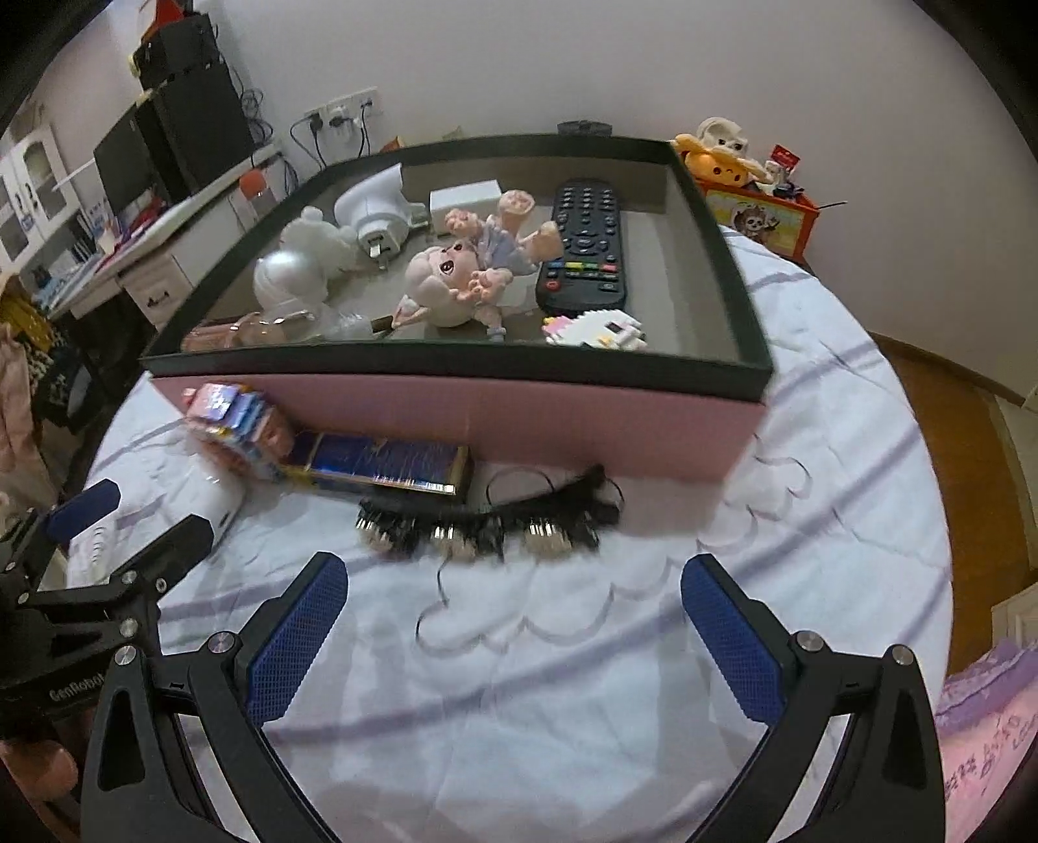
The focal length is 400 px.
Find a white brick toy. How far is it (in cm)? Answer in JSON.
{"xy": [597, 328], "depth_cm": 14.4}
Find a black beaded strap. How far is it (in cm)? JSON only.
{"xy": [487, 526], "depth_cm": 13.4}
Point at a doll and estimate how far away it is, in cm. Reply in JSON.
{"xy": [455, 279], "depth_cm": 16.3}
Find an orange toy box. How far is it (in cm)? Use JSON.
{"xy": [760, 214], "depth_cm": 65.8}
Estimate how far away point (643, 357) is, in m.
0.099
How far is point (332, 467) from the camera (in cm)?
14.7
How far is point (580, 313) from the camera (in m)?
0.180
